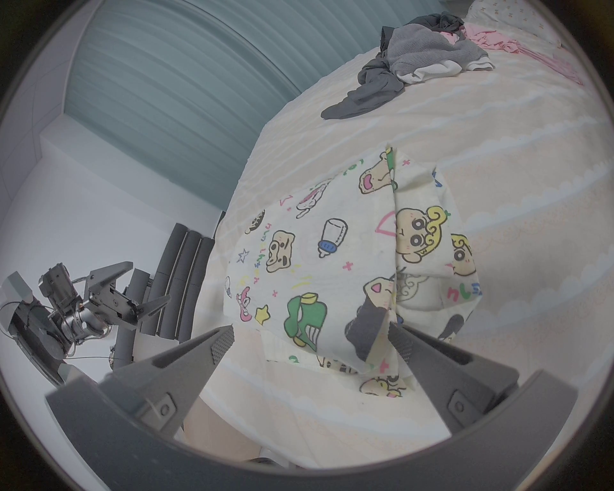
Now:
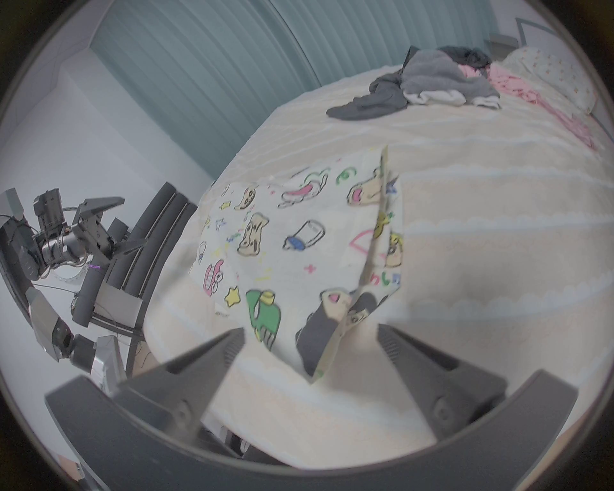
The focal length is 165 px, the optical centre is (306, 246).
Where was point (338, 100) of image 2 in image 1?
[328, 100]
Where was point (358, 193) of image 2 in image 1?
moved
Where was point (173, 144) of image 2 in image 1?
[173, 186]
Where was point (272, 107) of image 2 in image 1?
[259, 126]
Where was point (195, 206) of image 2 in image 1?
[210, 240]
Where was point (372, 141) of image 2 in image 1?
[387, 133]
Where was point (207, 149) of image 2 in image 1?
[207, 182]
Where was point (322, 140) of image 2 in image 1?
[329, 144]
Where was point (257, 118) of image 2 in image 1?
[248, 141]
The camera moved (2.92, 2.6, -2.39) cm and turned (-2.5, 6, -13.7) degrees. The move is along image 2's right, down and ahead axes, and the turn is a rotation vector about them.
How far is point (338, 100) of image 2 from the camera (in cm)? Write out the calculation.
In image 1: (328, 100)
Lens distortion: too large to triangulate
Depth ≈ 44.3 cm
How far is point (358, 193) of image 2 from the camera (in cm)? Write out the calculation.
In image 1: it moved, so can't triangulate
Depth ≈ 12.3 cm
